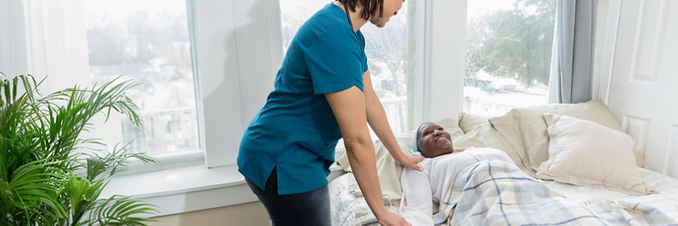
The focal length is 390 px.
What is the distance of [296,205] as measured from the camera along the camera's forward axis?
1172 mm

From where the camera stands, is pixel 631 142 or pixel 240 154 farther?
pixel 631 142

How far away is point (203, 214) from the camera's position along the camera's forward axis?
190 cm

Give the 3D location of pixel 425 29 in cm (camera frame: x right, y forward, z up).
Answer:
(49, 219, 47)

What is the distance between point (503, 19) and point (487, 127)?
74 cm

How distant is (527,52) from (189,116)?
2.06 meters

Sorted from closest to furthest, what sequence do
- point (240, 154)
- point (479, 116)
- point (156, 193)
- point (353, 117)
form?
1. point (353, 117)
2. point (240, 154)
3. point (156, 193)
4. point (479, 116)

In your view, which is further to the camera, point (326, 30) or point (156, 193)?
point (156, 193)

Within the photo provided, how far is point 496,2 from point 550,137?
0.87m

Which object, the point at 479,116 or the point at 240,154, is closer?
the point at 240,154

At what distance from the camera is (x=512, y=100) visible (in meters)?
2.55

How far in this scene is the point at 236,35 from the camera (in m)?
1.91

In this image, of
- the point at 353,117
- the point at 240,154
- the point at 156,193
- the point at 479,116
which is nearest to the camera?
the point at 353,117

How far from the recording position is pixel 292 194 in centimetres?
116

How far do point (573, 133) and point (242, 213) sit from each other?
1.73 meters

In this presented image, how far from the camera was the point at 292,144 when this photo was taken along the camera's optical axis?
1.16 meters

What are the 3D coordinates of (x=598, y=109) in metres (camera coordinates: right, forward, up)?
(1.57, 2.29, 0.02)

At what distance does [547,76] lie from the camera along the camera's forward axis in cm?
254

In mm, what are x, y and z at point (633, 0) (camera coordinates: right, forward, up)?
(1717, 2183, 656)

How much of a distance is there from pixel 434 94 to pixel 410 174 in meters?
0.77

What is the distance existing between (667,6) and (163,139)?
108 inches

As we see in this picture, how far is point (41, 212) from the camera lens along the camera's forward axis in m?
1.32

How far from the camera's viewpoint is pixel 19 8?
5.30 feet
